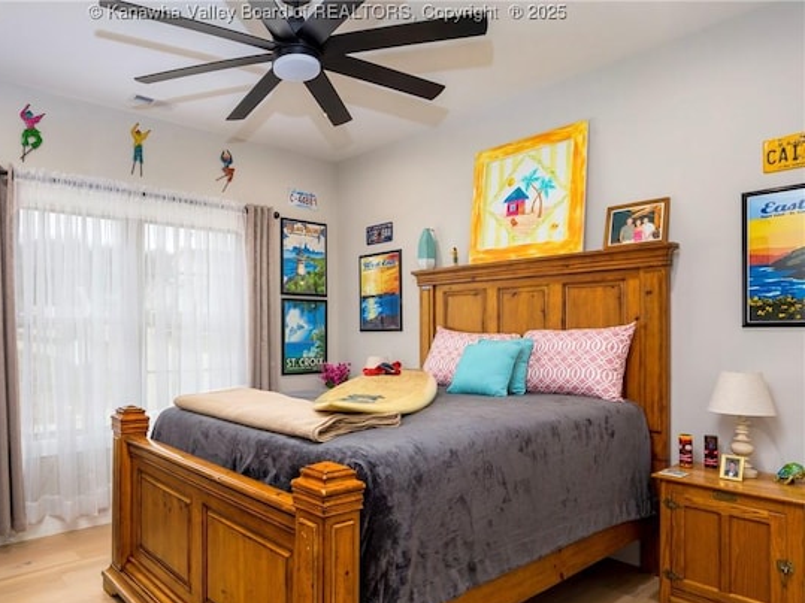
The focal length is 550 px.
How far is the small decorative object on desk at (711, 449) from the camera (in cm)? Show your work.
Opposite edges: (711, 434), (711, 468)
Physical span ≈ 15.9 cm
Apparent span = 468 − 434 = 34 px
Distance from the camera = focal length × physical span ÷ apparent span = 550 × 15.9 ÷ 34 = 257.2 cm
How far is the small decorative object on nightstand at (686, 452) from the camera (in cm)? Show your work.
Opposite edges: (685, 433), (686, 466)
Physical span ≈ 15.8 cm
Apparent span = √((686 − 685)² + (466 − 433)²) = 33 px
Distance from the camera = focal length × physical span ÷ apparent span = 550 × 15.8 ÷ 33 = 263.3 cm
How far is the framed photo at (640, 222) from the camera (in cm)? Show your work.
Opposite edges: (605, 225), (668, 217)
Physical span ≈ 34.9 cm
Apparent span = √((668 − 605)² + (225 − 217)²) = 64 px
Distance from the camera = focal length × physical span ÷ apparent span = 550 × 34.9 ÷ 64 = 299.9 cm
